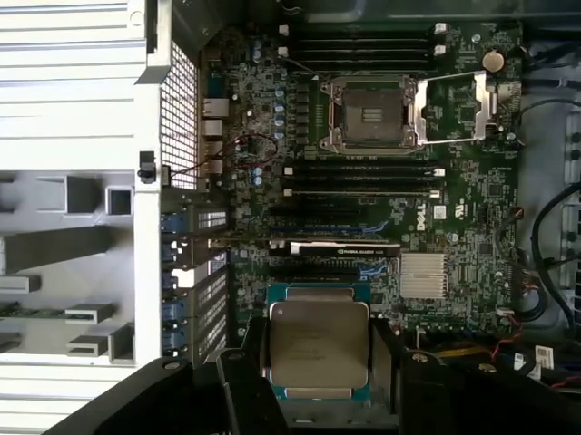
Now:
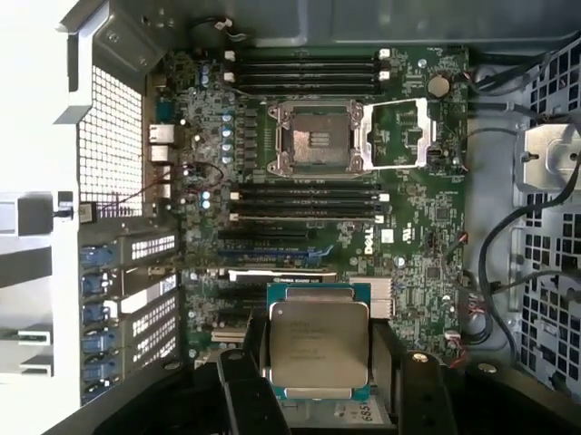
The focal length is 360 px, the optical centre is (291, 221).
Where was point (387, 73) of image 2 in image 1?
[443, 47]
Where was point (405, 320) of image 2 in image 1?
[457, 297]
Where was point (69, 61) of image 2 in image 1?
[147, 22]
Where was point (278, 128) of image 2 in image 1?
[330, 103]
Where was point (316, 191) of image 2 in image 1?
[368, 167]
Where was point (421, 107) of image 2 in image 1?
[480, 80]
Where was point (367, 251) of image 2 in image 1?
[419, 227]
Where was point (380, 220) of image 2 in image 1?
[436, 194]
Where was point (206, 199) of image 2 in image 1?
[258, 175]
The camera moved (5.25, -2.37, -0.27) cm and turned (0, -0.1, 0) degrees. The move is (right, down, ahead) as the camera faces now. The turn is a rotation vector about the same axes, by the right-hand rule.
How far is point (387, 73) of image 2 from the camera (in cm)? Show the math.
Match in image 1: (443, 47)
Lens distortion: small
Corrected for the turn = (443, 47) rotated by (0, 0.1, 0) degrees = (444, 47)
Parallax in x = 444 − 387 = 57 px
Pixels from centre = 444 − 291 = 153 px
Depth = (focal length × move right − pixels from centre × move ahead) / parallax = (360 × 5.25 − 153 × (-0.27)) / 57 = (1890 − (-41.31)) / 57 = 1931.31 / 57 = 33.9 cm
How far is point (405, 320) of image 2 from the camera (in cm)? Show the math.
Match in image 1: (457, 297)
Lens distortion: small
Corrected for the turn = (457, 297) rotated by (0, 0.1, 0) degrees = (458, 297)
Parallax in x = 458 − 405 = 53 px
Pixels from centre = 458 − 291 = 167 px
Depth = (focal length × move right − pixels from centre × move ahead) / parallax = (360 × 5.25 − 167 × (-0.27)) / 53 = (1890 − (-45.09)) / 53 = 1935.09 / 53 = 36.5 cm
